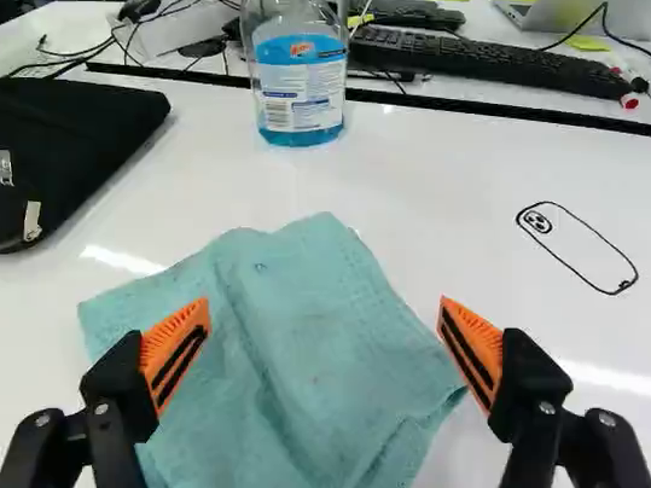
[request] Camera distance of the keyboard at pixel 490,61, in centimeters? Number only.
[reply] 44.1
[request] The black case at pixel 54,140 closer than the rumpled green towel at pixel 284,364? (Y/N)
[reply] N
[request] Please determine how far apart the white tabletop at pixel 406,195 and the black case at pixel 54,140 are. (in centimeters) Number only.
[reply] 35.7
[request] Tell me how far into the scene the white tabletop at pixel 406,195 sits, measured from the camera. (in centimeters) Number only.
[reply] 31.0
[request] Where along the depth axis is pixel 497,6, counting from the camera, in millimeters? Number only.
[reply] 718
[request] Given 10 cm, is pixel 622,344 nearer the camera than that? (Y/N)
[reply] N
